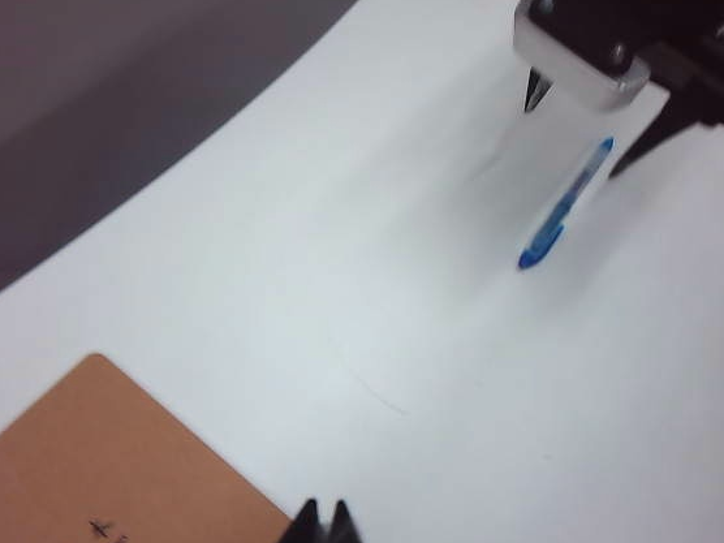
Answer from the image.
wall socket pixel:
not in the image
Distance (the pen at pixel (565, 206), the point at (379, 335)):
0.179 metres
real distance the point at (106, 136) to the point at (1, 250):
0.213 metres
